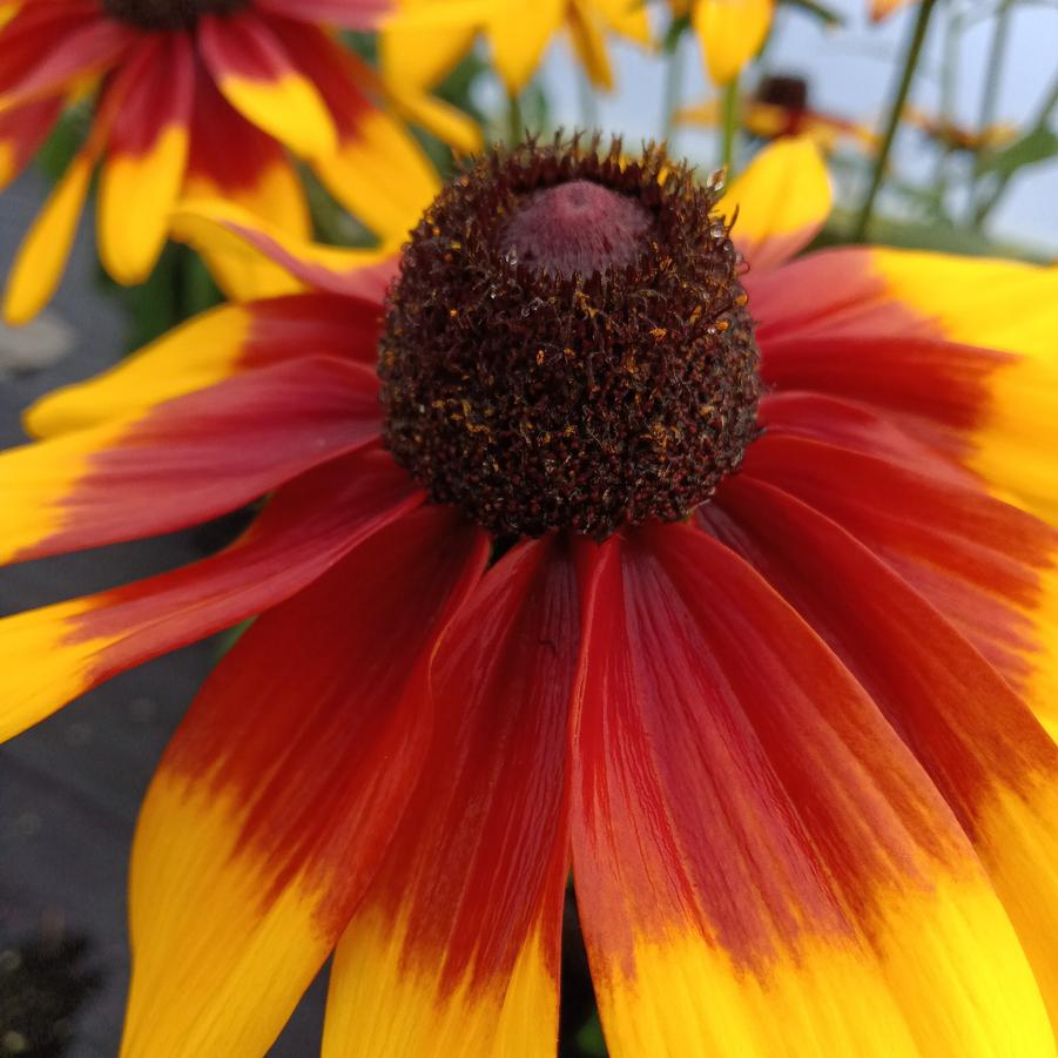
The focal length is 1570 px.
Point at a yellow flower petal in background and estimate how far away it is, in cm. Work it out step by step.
Pixel: (147, 156)
Edges: (121, 281), (170, 34)
Size in the image = sqrt((170 - 121)**2 + (281 - 34)**2) = 252 px
Real size ~ 3.0 cm
Distance = focal length * real size / size in the image = 1570 * 3.0 / 252 = 18.7 cm
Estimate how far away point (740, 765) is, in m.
0.128
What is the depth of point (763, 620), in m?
0.134
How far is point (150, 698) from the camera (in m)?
0.183
